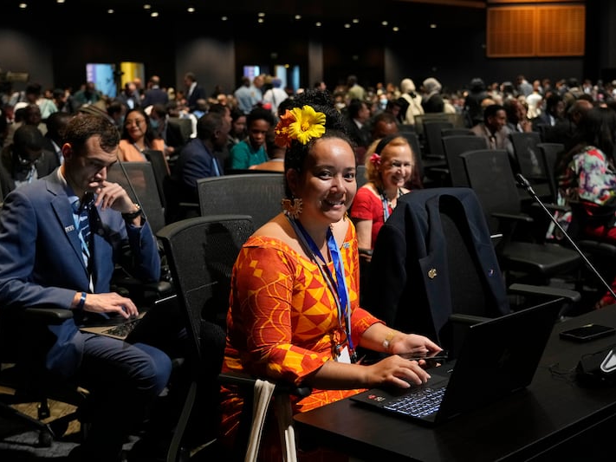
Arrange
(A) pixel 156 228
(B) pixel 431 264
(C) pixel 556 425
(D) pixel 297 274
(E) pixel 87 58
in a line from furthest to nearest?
(E) pixel 87 58 → (A) pixel 156 228 → (B) pixel 431 264 → (D) pixel 297 274 → (C) pixel 556 425

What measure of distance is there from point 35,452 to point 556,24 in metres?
25.7

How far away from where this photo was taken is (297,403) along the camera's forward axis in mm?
2137

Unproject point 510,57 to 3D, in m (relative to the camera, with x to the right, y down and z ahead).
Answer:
(6.36, -5.43, 27.35)

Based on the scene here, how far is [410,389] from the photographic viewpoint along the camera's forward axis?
189cm

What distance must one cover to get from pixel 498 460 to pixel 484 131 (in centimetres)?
694

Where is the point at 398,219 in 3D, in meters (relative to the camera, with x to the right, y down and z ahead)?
(0.28, -0.03, 2.70)

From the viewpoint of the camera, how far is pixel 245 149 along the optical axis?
6348 millimetres

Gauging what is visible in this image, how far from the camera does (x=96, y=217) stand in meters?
3.09

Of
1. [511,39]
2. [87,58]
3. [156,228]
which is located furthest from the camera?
[511,39]

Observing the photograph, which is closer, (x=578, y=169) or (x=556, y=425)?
(x=556, y=425)

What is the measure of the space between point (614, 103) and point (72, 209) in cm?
638

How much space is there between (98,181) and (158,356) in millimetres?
636

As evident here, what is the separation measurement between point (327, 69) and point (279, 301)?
1044 inches

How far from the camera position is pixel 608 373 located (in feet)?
6.27

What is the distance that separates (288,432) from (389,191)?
90.3 inches

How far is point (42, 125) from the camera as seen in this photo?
9.30 meters

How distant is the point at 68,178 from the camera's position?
9.83 ft

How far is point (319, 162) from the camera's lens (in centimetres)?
218

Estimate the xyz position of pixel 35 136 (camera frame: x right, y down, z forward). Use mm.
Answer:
(-1669, -578, 5360)

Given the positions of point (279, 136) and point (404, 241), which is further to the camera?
point (404, 241)

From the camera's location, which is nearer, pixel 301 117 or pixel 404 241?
pixel 301 117

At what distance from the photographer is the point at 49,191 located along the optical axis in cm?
292
